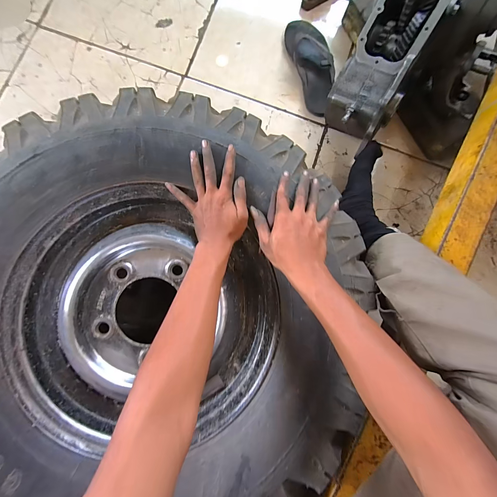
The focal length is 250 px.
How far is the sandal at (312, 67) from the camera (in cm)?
65.3
